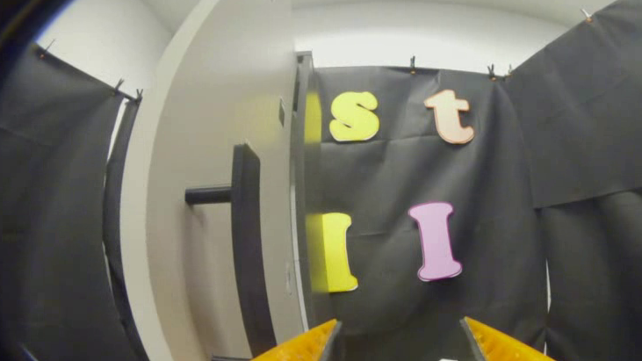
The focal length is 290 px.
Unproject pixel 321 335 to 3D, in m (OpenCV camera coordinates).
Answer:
(-0.004, 0.083, 0.117)

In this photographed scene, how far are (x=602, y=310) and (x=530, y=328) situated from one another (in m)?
0.304

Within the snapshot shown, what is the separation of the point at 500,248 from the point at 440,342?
0.407 m

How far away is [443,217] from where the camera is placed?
788mm

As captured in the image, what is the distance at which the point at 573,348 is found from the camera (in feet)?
1.486

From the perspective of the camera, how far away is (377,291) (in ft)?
2.533

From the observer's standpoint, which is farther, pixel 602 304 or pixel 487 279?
pixel 487 279

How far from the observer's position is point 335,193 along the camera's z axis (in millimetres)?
868

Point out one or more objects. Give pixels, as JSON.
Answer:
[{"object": "door", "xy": [203, 155]}]

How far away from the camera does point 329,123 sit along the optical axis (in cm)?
92.5

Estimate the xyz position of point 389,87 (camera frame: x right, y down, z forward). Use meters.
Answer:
(0.222, -0.379, 0.933)

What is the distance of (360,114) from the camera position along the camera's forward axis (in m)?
0.917

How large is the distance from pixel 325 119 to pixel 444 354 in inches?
38.39

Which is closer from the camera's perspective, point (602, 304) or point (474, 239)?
point (602, 304)

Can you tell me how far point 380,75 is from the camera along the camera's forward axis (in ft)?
3.114

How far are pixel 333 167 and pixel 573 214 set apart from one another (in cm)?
76.4

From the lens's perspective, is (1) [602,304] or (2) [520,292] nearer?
(1) [602,304]

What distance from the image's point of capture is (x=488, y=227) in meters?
0.764
